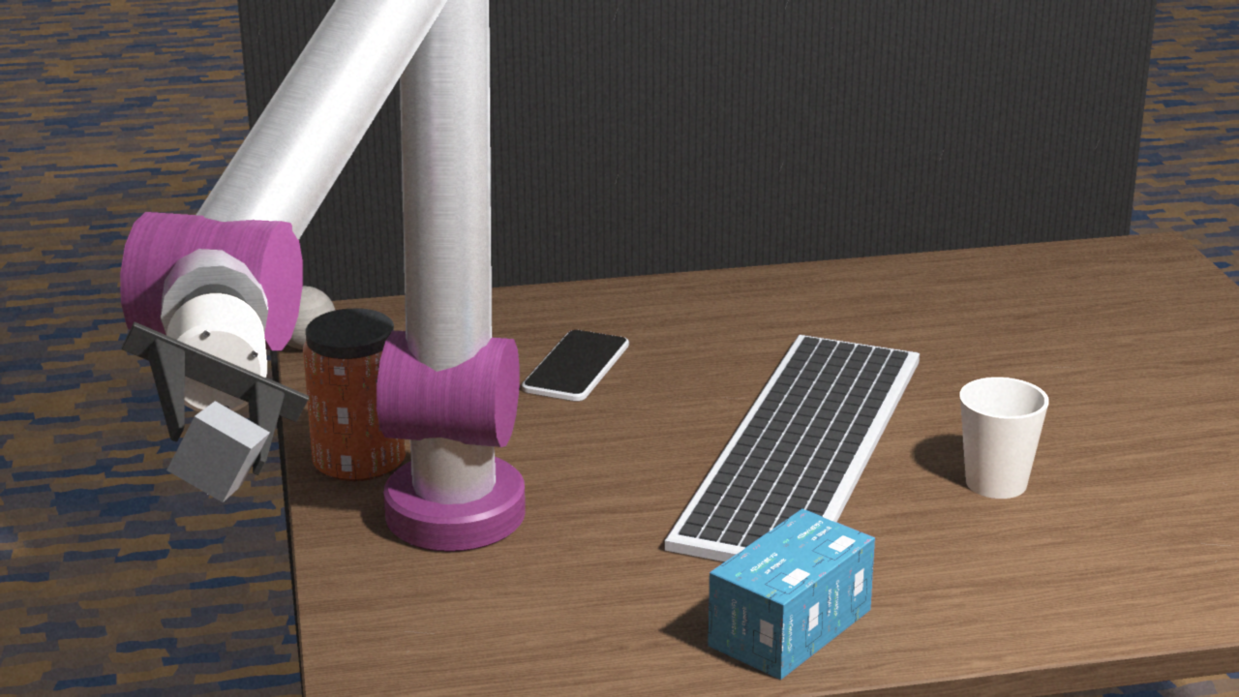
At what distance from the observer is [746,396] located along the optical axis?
2013mm

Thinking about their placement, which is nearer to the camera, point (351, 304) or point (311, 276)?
point (351, 304)

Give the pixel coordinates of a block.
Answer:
(218,451)

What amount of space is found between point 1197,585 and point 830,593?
0.338 metres

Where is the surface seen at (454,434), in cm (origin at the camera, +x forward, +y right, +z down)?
(171.7, -14.2, 7.4)

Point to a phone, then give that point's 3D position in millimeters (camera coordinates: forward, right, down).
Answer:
[575, 365], at (2059, -46, 18)

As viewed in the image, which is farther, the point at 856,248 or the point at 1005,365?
the point at 856,248

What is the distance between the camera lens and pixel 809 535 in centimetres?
163.8

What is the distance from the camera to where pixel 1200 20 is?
5.624 meters

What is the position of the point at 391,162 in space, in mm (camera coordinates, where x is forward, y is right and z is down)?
(2322, -266, -217)

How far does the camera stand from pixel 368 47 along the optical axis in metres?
1.518

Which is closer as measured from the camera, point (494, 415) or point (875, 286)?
point (494, 415)

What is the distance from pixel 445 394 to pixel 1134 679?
24.30 inches

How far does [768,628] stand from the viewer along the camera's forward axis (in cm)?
156.9

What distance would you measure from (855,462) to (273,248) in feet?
2.169

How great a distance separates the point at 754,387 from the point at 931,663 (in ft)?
1.618

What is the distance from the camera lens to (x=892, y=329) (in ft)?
7.053

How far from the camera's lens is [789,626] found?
156.6 cm

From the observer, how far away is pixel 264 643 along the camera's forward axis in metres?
2.919
